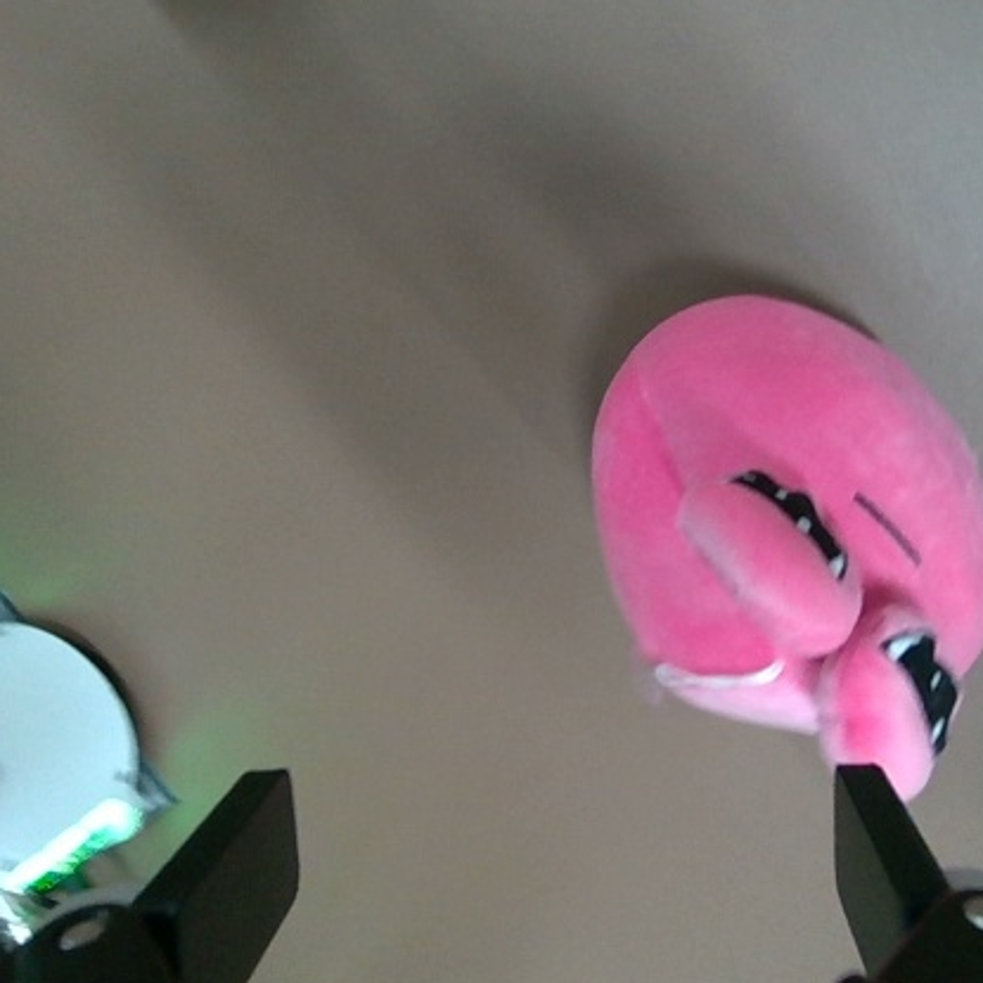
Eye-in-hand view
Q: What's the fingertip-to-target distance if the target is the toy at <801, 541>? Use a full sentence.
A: The distance from the fingertips to the toy at <801, 541> is 0.12 m.
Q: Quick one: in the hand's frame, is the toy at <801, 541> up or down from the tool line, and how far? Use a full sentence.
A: The up/down offset of the toy at <801, 541> from the tool axis, in the gripper's frame, is 0.02 m up.
